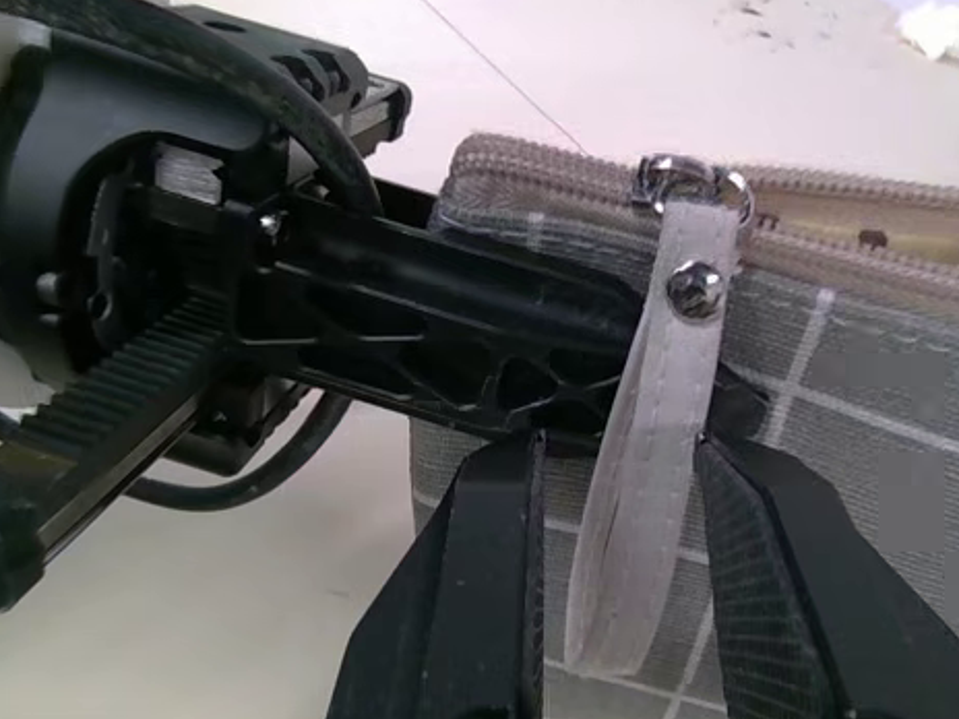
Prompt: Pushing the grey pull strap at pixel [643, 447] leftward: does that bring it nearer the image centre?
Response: yes

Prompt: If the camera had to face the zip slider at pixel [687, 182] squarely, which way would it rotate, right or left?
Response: right

